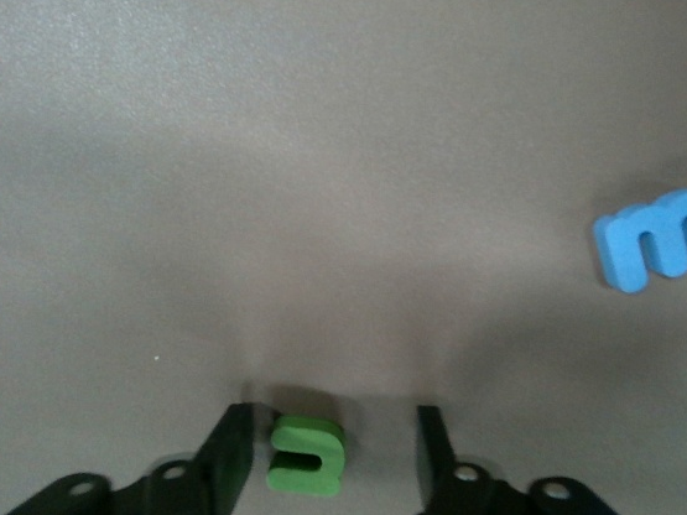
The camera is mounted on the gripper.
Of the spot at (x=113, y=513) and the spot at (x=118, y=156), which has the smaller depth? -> the spot at (x=113, y=513)
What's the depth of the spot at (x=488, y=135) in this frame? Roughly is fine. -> 6 inches
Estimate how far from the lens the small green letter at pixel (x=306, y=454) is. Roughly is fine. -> 6 inches
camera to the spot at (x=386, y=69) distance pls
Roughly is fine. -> 5 inches
